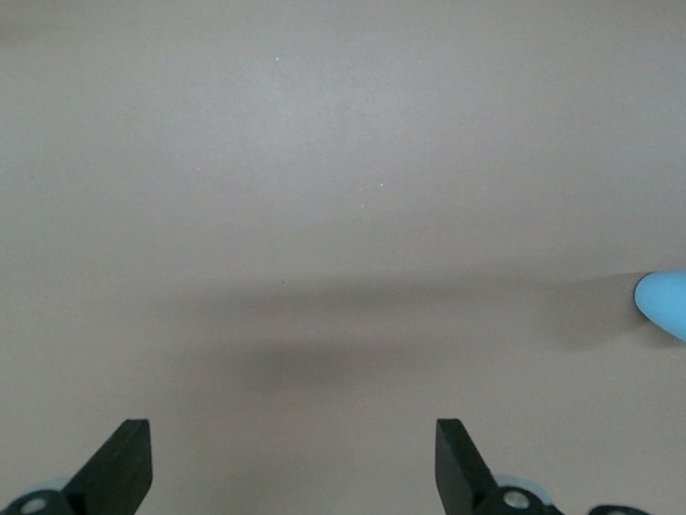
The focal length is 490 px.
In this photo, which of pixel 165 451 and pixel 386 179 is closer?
pixel 386 179

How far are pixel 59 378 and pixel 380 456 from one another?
1.302ft

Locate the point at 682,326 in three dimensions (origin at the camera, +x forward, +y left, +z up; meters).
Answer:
(0.509, -0.349, -0.071)

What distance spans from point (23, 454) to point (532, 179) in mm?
687

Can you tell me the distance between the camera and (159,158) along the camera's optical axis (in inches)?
20.74

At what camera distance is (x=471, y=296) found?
1.867ft

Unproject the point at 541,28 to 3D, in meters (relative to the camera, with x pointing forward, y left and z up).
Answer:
(0.524, -0.215, 0.249)

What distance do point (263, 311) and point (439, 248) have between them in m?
0.215

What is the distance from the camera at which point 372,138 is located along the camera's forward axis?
1.754 ft

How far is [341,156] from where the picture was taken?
0.536 m

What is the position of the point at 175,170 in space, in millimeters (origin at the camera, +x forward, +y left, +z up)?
(530, 187, 97)

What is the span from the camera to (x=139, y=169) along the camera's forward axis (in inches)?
20.77

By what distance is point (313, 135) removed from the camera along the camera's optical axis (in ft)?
1.742

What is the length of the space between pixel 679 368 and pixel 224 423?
0.552m

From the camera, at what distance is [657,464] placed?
2.020 ft

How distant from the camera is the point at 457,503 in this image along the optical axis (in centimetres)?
12.7

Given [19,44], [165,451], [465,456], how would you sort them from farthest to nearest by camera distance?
1. [165,451]
2. [19,44]
3. [465,456]

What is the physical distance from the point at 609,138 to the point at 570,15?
14.0 centimetres

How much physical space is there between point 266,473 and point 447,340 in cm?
27.4

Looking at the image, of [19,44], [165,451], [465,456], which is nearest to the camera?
[465,456]

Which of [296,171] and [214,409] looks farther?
[214,409]

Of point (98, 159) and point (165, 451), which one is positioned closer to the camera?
point (98, 159)

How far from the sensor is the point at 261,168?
534 mm
